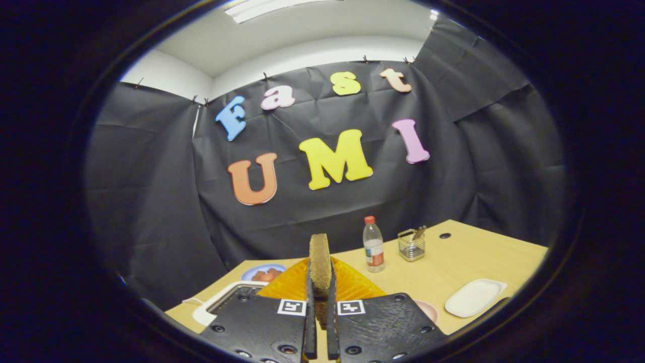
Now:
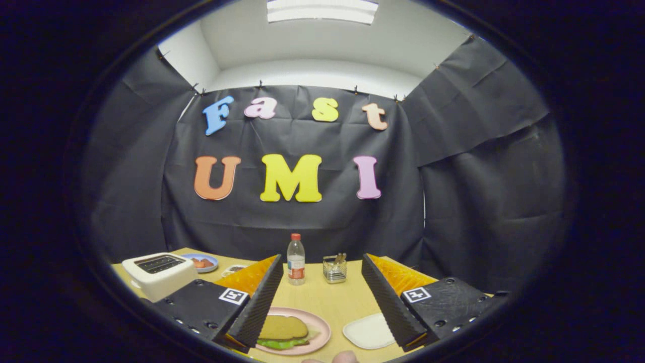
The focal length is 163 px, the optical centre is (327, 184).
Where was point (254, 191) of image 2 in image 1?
[301, 182]
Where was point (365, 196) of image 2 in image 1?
[415, 160]
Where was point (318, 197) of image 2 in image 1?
[369, 172]
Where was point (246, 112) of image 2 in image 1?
[263, 106]
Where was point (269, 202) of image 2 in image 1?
[320, 189]
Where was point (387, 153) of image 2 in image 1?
[422, 113]
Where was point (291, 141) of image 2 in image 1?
[323, 122]
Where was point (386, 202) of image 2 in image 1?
[436, 163]
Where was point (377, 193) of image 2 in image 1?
[425, 155]
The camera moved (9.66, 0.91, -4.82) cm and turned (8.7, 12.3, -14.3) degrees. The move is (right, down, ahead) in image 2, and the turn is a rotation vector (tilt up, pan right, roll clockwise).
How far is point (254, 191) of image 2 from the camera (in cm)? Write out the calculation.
Match in image 1: (301, 182)
Lens distortion: small
With the camera's turn undone = (301, 182) rotated by (-8.7, -12.3, 14.3) degrees = (261, 196)
Parallax in x = 261 - 254 = 7 px, too small to triangulate
Depth by eye: about 86.5 cm
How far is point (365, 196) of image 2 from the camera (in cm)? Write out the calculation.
Match in image 1: (415, 160)
Lens distortion: too large to triangulate
Depth by eye: about 99.0 cm
